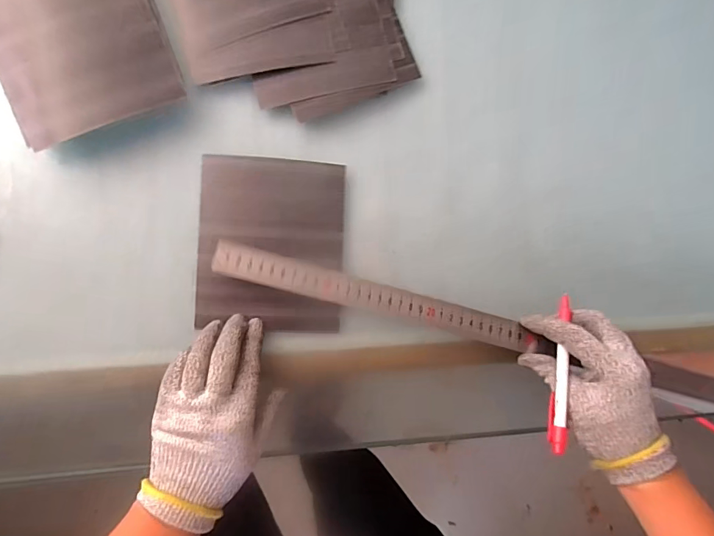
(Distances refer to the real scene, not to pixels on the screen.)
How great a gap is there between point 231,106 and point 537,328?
0.346m

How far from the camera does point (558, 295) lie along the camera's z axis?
0.403 m

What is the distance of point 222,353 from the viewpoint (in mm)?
315

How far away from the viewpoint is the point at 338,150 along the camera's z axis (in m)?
0.382

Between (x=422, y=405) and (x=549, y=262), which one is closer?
(x=549, y=262)

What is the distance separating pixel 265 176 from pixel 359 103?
0.112 m

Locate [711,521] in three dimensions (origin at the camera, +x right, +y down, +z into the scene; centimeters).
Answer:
(25.3, 18.2, 32.2)

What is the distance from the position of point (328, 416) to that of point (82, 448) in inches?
33.55

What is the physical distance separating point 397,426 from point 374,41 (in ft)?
3.177

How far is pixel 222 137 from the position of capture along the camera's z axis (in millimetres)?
365

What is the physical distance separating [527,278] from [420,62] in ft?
0.772

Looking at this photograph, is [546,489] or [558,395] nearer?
[558,395]

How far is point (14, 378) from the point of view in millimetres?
317

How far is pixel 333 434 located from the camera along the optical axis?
44.24 inches

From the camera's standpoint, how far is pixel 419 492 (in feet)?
3.930

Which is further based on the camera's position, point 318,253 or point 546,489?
point 546,489

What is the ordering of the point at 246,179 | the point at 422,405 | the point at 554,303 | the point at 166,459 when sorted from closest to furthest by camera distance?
the point at 166,459 < the point at 246,179 < the point at 554,303 < the point at 422,405

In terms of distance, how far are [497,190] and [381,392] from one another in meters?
0.833

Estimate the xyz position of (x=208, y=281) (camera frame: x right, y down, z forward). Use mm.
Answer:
(-136, 12, 355)

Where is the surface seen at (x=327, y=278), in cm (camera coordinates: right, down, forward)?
(-2.7, 0.9, 35.7)

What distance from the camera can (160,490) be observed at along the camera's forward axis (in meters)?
0.303

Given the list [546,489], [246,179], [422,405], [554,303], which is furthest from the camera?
[546,489]

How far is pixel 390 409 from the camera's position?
3.680 feet
